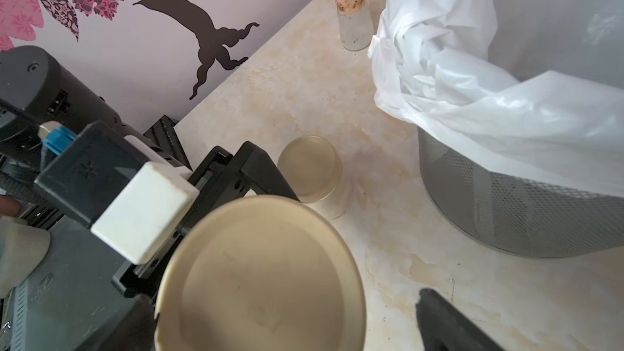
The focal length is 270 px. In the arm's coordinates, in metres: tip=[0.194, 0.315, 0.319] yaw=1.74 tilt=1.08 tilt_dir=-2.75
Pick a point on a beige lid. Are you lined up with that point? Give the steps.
Beige lid: at (261, 301)
Going straight down, the gripper lands at: (301, 312)
Gap right in the image ~ -0.015 m
Gap up in the image ~ 0.003 m
Image right, in the arm's axes = (cos(yaw), sin(yaw)) = (cos(1.74), sin(1.74)) = (-0.168, 0.986)
Image up, in the arm's axes = (-sin(yaw), cos(yaw)) = (-0.986, -0.168)
Move = gap right * image right + gap up * image up = -0.015 * (-0.168, 0.986) + 0.003 * (-0.986, -0.168) = (0.000, -0.015) m
New position = tip + move = (0.194, 0.315) + (0.000, -0.015) = (0.194, 0.300) m
Length of the move = sqrt(0.000**2 + (-0.015)**2) = 0.015 m
Lined up (within 0.02 m)? 0.015 < 0.02, so yes
